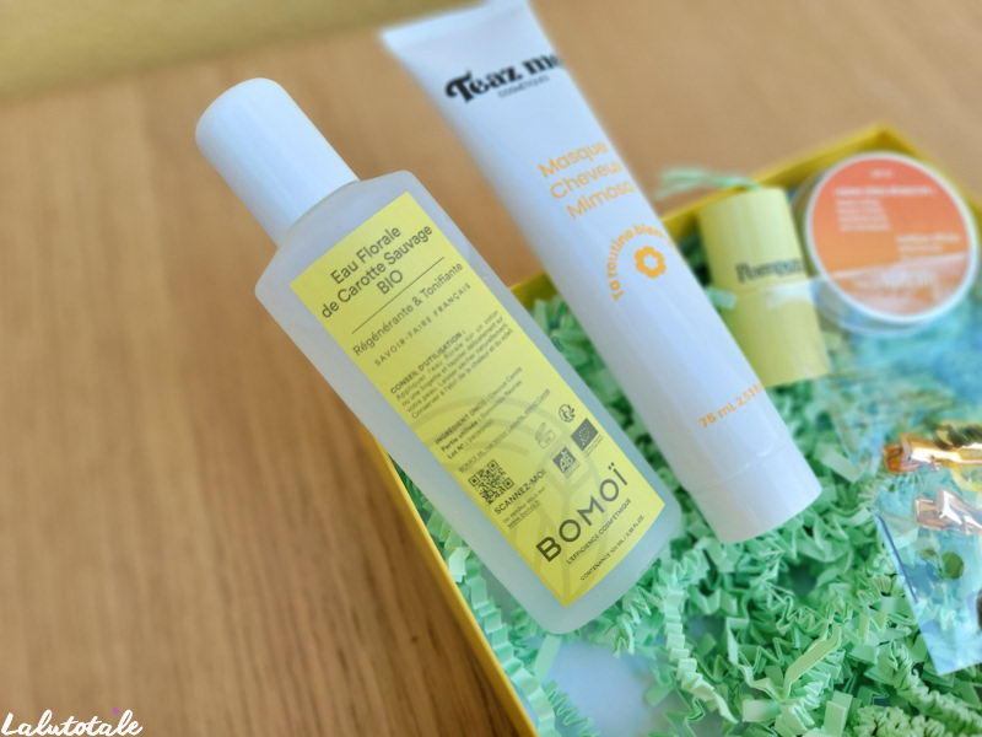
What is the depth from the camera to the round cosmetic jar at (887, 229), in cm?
24.7
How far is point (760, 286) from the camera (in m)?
0.212
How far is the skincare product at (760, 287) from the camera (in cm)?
22.6
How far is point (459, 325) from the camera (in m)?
0.154
